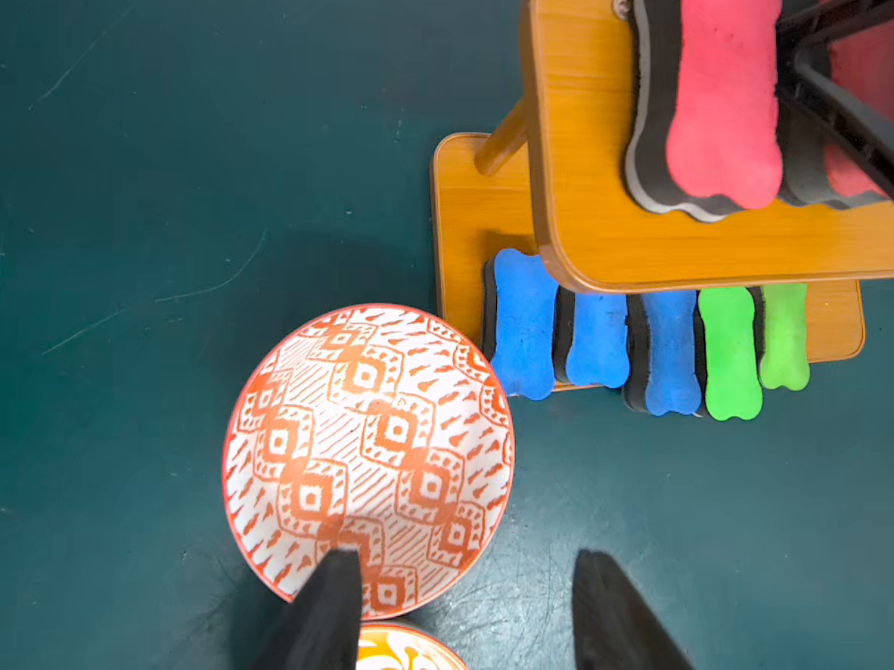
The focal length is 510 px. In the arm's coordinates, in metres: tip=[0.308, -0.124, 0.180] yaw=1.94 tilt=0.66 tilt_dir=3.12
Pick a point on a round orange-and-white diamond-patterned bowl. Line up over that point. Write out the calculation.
Round orange-and-white diamond-patterned bowl: at (367, 446)
Spot straight below the gripper: (376, 452)
Offset right in the picture ~ -0.004 m
Offset up in the picture ~ 0.003 m
Picture right, in the arm's axes = (cos(yaw), sin(yaw)) = (cos(1.94), sin(1.94)) = (-0.361, 0.933)
Picture up, in the arm's axes = (-sin(yaw), cos(yaw)) = (-0.933, -0.361)
Move = offset right * picture right + offset up * picture up = -0.004 * (-0.361, 0.933) + 0.003 * (-0.933, -0.361) = (-0.001, -0.005) m
New position = tip + move = (0.308, -0.124) + (-0.001, -0.005) = (0.307, -0.129) m
Distance to move = sqrt((-0.001)**2 + (-0.005)**2) = 0.005 m
Lined up already (within 0.02 m)? 0.005 < 0.02, so yes
